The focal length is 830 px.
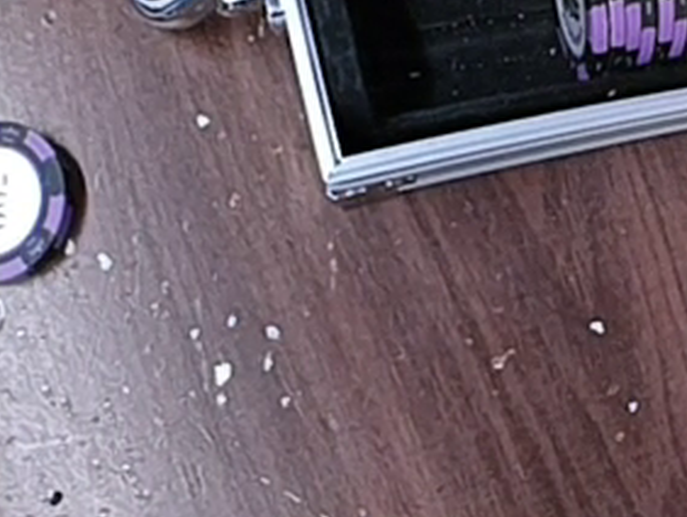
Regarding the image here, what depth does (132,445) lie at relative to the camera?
0.194 m

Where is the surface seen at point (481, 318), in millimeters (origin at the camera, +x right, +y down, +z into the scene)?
(33, 14, 195)

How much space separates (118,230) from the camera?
0.200 meters

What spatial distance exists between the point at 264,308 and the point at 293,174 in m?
0.033

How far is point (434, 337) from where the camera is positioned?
0.195m

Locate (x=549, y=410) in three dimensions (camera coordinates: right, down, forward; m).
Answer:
(0.049, 0.037, 0.192)

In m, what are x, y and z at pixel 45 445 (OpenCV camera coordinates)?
(-0.076, 0.045, 0.195)

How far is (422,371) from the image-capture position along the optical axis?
0.635 ft

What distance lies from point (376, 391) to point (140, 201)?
7.4 centimetres

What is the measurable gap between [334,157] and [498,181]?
0.050 m

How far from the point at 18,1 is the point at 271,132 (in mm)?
83

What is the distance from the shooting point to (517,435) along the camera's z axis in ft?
0.627

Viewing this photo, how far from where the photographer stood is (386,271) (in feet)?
0.645

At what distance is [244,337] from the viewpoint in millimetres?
196

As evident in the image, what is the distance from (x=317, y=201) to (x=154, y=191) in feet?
0.134

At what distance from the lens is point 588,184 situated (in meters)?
0.197

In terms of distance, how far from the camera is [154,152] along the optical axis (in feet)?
0.663
